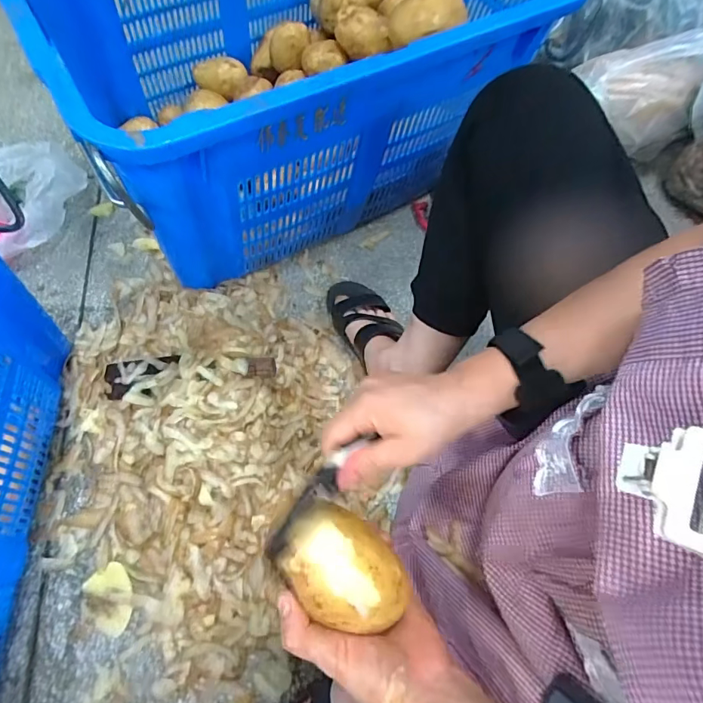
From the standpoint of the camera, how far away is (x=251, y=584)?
1.896ft

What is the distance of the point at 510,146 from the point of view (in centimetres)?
45.2

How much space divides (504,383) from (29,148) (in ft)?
2.479

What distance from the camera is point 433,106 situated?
1.888ft

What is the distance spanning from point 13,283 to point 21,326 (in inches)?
1.98

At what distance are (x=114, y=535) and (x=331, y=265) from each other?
496 mm

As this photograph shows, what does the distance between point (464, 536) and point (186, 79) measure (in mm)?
831

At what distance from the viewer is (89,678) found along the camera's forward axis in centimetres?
52.6

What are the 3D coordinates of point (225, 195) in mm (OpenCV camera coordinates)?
(-151, -185, 508)

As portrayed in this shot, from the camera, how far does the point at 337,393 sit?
0.682 metres

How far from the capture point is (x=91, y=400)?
2.025 ft

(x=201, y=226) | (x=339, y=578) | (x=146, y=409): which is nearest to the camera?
(x=339, y=578)

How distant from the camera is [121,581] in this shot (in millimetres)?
554

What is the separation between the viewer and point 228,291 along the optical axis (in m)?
0.695

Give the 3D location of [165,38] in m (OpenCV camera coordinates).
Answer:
(-0.305, -0.512, 0.663)

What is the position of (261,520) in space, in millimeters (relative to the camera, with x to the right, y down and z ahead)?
(-118, 212, 598)

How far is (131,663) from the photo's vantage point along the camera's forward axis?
540mm

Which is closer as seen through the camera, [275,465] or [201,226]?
[201,226]

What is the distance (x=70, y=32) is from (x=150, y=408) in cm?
55.6

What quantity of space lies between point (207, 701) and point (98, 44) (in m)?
0.889

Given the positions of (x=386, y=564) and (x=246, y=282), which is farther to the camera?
(x=246, y=282)

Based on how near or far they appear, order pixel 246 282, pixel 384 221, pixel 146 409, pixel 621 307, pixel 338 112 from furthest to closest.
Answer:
pixel 384 221 → pixel 246 282 → pixel 146 409 → pixel 338 112 → pixel 621 307
